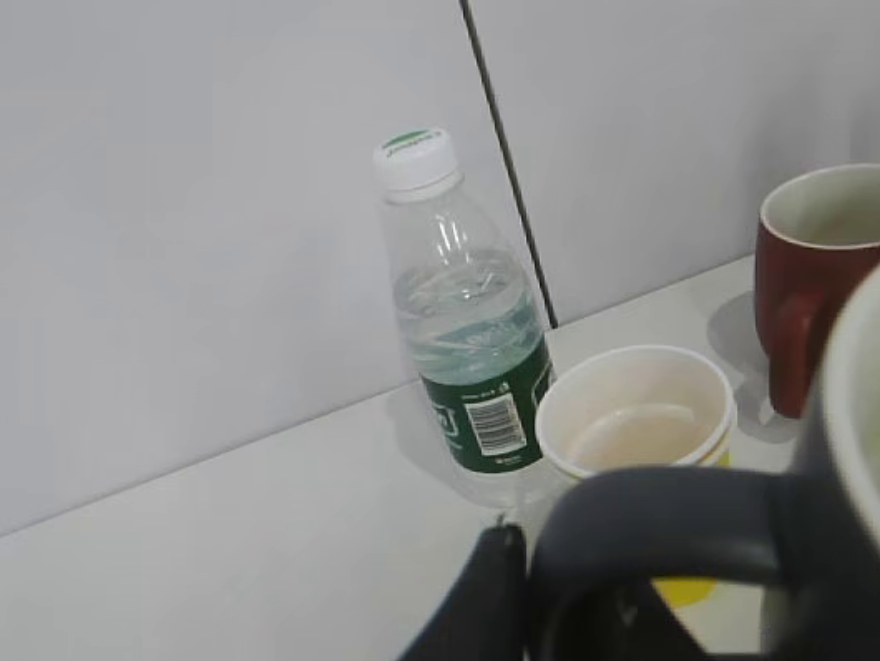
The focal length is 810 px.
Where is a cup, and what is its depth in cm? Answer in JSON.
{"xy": [636, 406], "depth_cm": 32.9}
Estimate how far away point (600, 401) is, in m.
0.324
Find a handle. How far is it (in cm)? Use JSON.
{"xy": [640, 523], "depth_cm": 8.9}
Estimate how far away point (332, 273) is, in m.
0.437
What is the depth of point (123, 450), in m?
0.455
